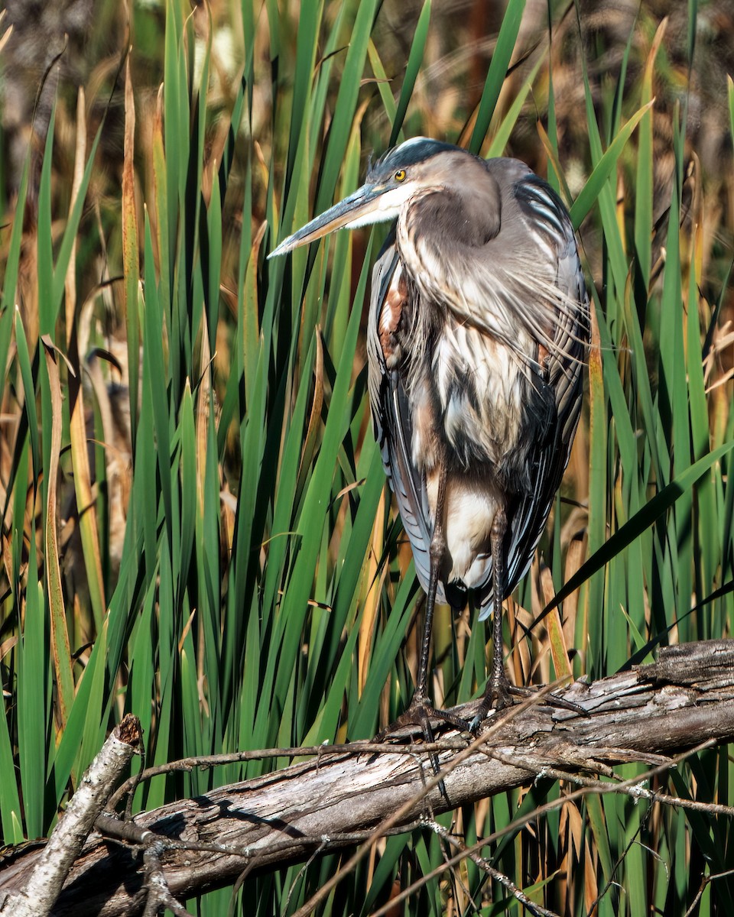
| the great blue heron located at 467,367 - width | 0.8 feet. |
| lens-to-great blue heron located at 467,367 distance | 5.9 feet. |
